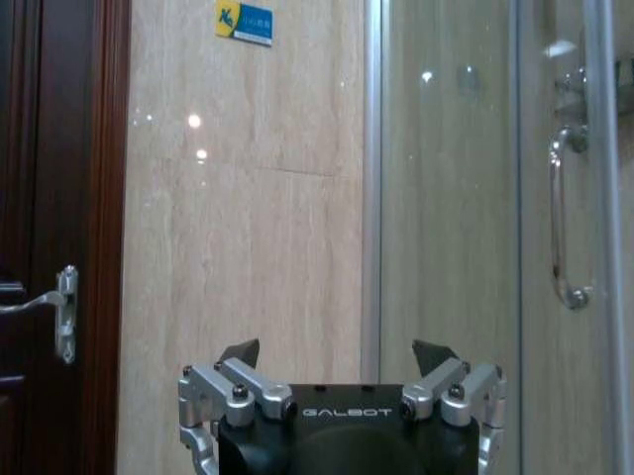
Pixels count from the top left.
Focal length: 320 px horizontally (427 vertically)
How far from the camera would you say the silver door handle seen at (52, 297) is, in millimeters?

643 millimeters.

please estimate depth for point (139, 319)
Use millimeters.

620 millimeters.

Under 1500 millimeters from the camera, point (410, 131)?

Yes.

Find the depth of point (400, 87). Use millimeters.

726 millimeters.

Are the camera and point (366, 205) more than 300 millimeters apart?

Yes.

